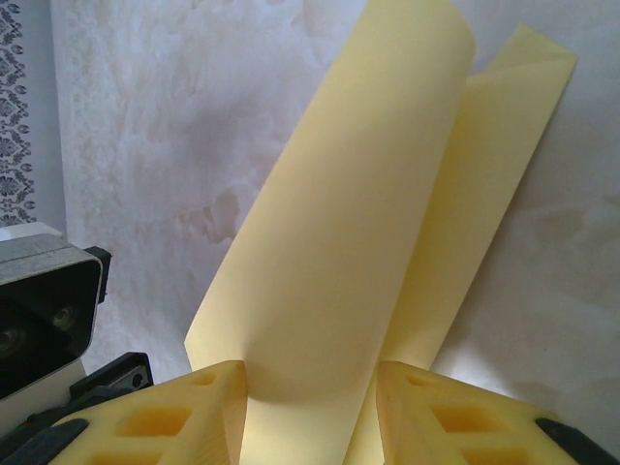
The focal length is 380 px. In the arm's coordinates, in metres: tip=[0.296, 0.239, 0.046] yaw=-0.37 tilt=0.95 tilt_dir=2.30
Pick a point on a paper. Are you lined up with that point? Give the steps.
Paper: pixel (300, 302)
Spot straight below the gripper: (312, 380)
Gap right in the image ≈ -0.001 m
Gap up in the image ≈ 0.020 m
Image right, in the arm's axes = (cos(yaw), sin(yaw)) = (cos(-0.37), sin(-0.37)) = (0.932, -0.362)
Image up, in the arm's axes = (-sin(yaw), cos(yaw)) = (0.362, 0.932)
Move = gap right × image right + gap up × image up = -0.001 × (0.932, -0.362) + 0.020 × (0.362, 0.932) = (0.006, 0.019) m
Target = tip + move = (0.296, 0.239) + (0.006, 0.019) = (0.302, 0.258) m
Length of the move = √(0.006² + 0.019²) = 0.01992 m
Lined up (within 0.02 m)? 0.01992 < 0.02, so yes
